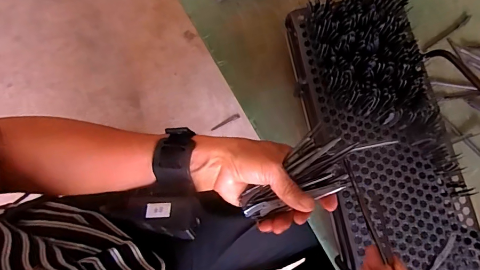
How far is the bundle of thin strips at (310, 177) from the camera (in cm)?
34.5
